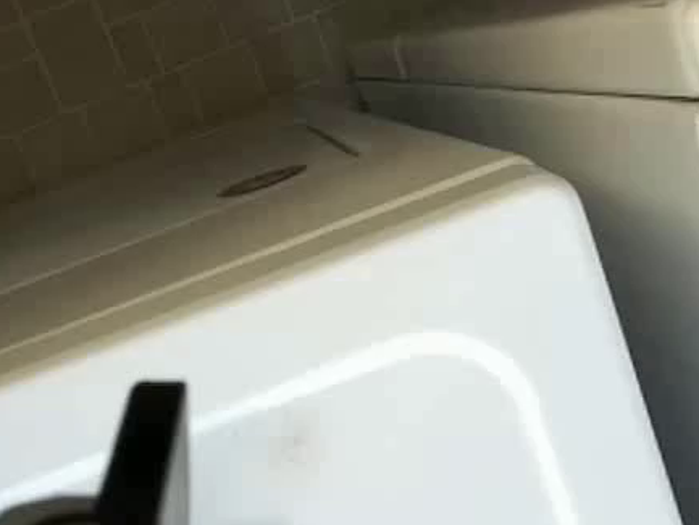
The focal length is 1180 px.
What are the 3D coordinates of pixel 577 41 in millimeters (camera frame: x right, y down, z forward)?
(104, -101, 555)

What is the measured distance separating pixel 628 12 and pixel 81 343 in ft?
0.843

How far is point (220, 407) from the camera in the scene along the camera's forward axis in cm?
38.9

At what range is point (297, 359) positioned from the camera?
0.390m

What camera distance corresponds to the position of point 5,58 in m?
1.240

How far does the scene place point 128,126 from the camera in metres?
1.269

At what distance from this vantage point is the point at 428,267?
0.390 m

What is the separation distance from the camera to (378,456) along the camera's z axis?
39.9 centimetres

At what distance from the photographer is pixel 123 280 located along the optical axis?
453 mm

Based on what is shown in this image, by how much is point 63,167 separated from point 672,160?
0.899m

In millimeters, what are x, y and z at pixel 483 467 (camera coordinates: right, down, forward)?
(45, 70, 404)

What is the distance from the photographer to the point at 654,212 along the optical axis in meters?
0.522

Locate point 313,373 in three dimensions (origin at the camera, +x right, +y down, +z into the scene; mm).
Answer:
(-12, 37, 392)

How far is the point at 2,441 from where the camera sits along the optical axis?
38.1cm
